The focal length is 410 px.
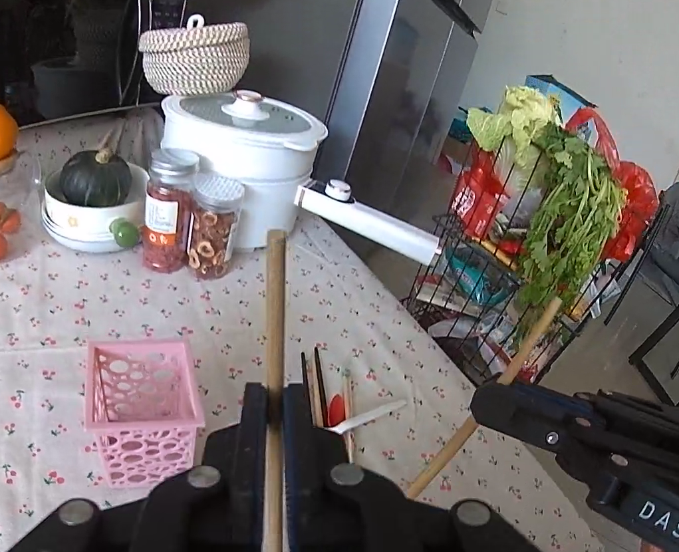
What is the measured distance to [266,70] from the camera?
76.3 centimetres

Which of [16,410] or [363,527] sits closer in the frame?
[363,527]

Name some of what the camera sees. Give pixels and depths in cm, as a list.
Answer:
- pink basket [142,407]: 30.1 cm
- white pot [245,161]: 47.4 cm
- long handle [372,224]: 55.1 cm
- squash [92,194]: 43.5 cm

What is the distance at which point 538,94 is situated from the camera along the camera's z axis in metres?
0.462

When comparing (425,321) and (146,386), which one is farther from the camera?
(425,321)

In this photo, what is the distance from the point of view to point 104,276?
1.434 ft

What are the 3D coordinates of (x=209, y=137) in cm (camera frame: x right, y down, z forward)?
(-15.1, -16.8, 45.2)

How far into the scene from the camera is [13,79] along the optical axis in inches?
15.42

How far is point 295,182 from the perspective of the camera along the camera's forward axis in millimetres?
542

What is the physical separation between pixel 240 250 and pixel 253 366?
21.2 centimetres

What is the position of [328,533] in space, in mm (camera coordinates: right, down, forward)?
(0, 48, 65)

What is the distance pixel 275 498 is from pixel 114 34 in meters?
0.689

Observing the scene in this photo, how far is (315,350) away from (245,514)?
39.7 cm

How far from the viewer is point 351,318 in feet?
1.743

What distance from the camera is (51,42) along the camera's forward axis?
16.31 inches

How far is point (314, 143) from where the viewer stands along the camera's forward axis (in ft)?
1.642

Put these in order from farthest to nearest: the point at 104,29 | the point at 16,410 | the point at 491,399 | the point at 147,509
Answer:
the point at 104,29 > the point at 16,410 > the point at 491,399 > the point at 147,509

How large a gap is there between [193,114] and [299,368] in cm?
34.5
